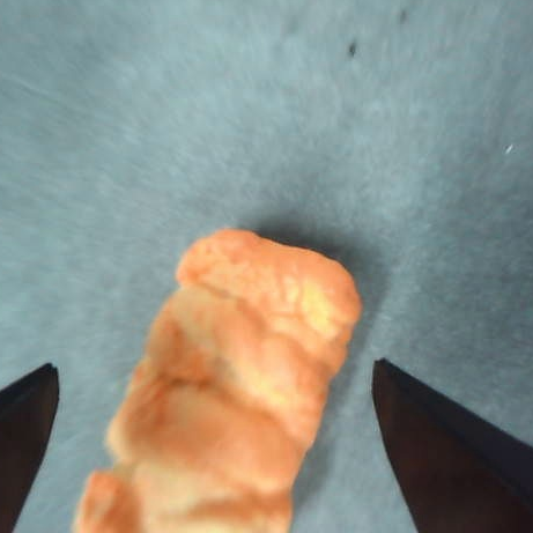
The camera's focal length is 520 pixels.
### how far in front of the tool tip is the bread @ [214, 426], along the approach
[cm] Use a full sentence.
Ignoring sideways offset, the bread @ [214, 426] is ahead of the fingertips along the approach axis by 0.9 centimetres.

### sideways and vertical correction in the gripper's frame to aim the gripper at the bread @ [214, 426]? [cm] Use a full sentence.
To line the gripper up with the bread @ [214, 426] in its own frame, it should move 0.1 centimetres left and 2.1 centimetres down.

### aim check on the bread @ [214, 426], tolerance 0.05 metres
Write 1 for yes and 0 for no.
1

